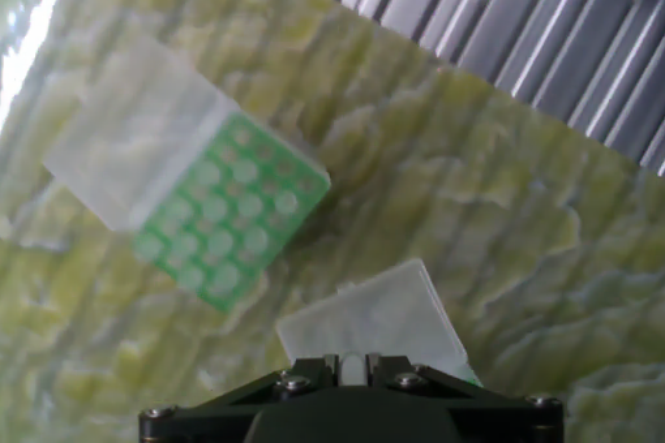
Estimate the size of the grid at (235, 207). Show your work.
Actual size ≈ 12.2 cm
Edges: (177, 281), (286, 143)
Size in the image = sqrt((286 - 177)^2 + (281 - 143)^2) = 176 px
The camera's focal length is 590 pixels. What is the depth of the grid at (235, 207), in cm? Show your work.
Distance from the camera = focal length * actual size / size in the image = 590 * 12.2 / 176 = 40.9 cm
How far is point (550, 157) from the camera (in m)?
0.552
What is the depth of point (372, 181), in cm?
54.8
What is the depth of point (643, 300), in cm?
57.3
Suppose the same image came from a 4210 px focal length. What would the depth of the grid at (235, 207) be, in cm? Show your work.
Distance from the camera = focal length * actual size / size in the image = 4210 * 12.2 / 176 = 291.8 cm
